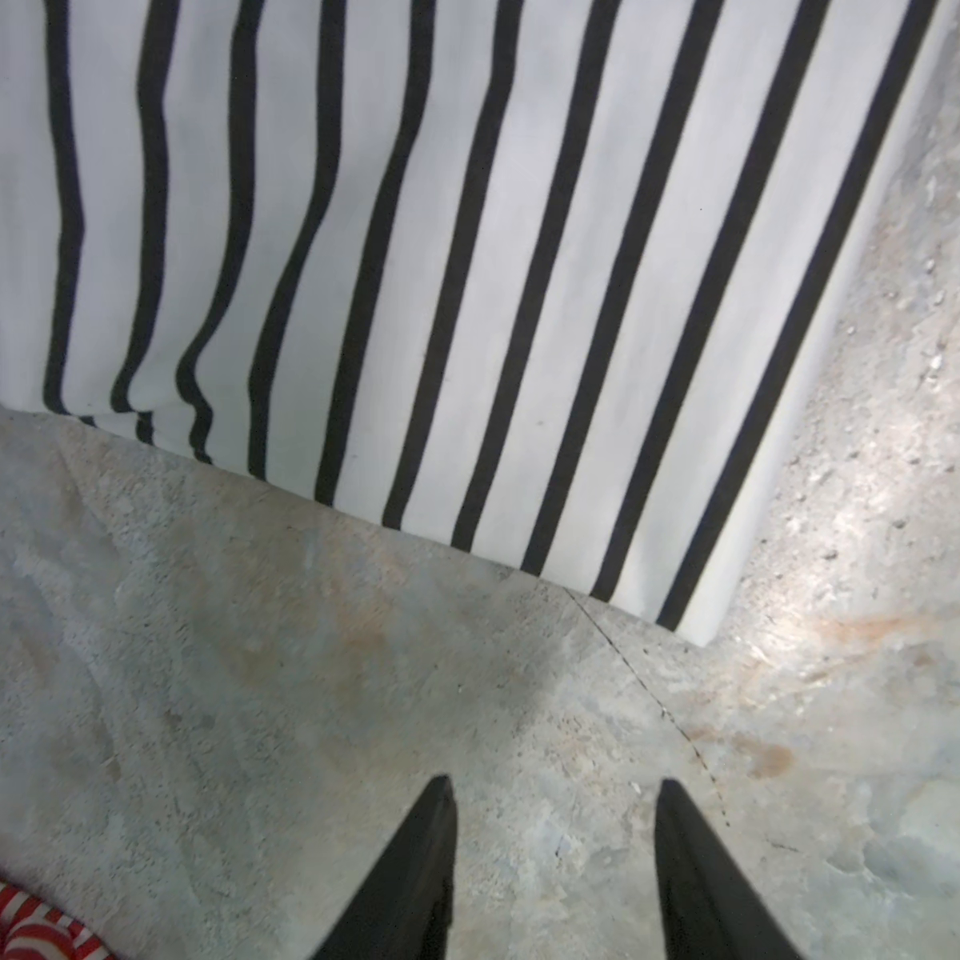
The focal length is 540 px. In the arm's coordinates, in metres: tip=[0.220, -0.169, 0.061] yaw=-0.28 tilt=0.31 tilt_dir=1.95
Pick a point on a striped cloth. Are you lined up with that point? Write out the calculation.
Striped cloth: pixel (438, 262)
Where the gripper would land: (588, 640)
Error right in the picture ≈ -0.038 m
Error up in the picture ≈ 0.093 m
Picture right, in the arm's axes = (cos(yaw), sin(yaw)) = (cos(-0.28), sin(-0.28)) = (0.961, -0.276)
Picture up, in the arm's axes = (-sin(yaw), cos(yaw)) = (0.276, 0.961)
Move = error right × picture right + error up × picture up = -0.038 × (0.961, -0.276) + 0.093 × (0.276, 0.961) = (-0.011, 0.100) m
Target = tip + move = (0.220, -0.169) + (-0.011, 0.100) = (0.209, -0.069) m
Distance to move = √((-0.011)² + 0.100²) = 0.101 m
Lined up (within 0.02 m)? 0.101 ≥ 0.02, so no
